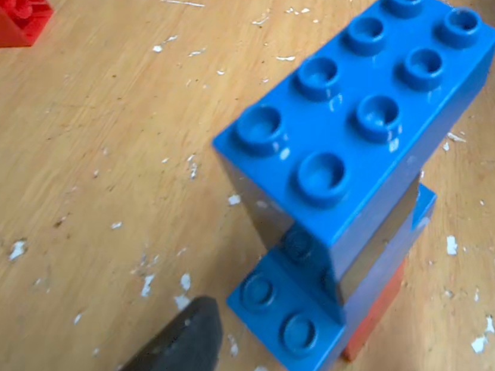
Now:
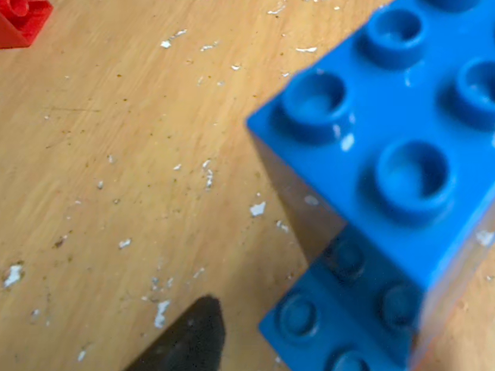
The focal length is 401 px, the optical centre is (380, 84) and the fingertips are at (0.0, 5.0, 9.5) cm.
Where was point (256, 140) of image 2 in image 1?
[219, 154]
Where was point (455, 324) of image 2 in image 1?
[399, 300]
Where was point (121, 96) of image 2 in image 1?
[116, 95]
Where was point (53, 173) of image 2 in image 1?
[53, 162]
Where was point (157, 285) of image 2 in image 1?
[144, 261]
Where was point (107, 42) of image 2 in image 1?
[104, 45]
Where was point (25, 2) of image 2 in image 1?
[29, 5]
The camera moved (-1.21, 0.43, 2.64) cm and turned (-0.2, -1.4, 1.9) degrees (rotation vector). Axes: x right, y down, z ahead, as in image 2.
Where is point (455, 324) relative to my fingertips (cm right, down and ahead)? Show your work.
Match in image 1: (399, 300)
Lens distortion: small
With the camera's turn undone = (399, 300) rotated by (0.2, 1.4, -1.9) degrees = (416, 298)
Shift in x = 416 - 455 = -39 px
Pixels from centre = 416 - 380 = 36 px
Depth = (focal length · move right - pixels from centre · move ahead) / shift = (401 · (-1.21) - 36 · 2.64) / (-39) = (-485.21 - 95.04) / (-39) = -580.25 / (-39) = 14.9 cm
Right of the camera ≈ 2.8 cm
Down from the camera ≈ 8.3 cm
From the fingertips = (right, down, depth) - fingertips = (2.8, 8.3, 14.9) - (0.0, 5.0, 9.5) = (2.8, 3.3, 5.4) cm
Between the fingers? no
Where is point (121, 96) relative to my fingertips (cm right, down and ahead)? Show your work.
Match in image 1: (116, 95)
Lens distortion: small
With the camera's turn undone = (116, 95) rotated by (0.2, 1.4, -1.9) degrees = (130, 102)
Shift in x = 130 - 121 = 9 px, too small to triangulate
Estimated depth ≈ 20.3 cm
Right of the camera = (x - centre x) · depth / focal length = (121 - 380) · 20.3 / 401 = -13.1 cm
Down from the camera = (y - centre y) · depth / focal length = (96 - 84) · 20.3 / 401 = 0.6 cm
From the fingertips = (right, down, depth) - fingertips = (-13.1, 0.6, 20.3) - (0.0, 5.0, 9.5) = (-13.1, -4.4, 10.8) cm
Between the fingers? no
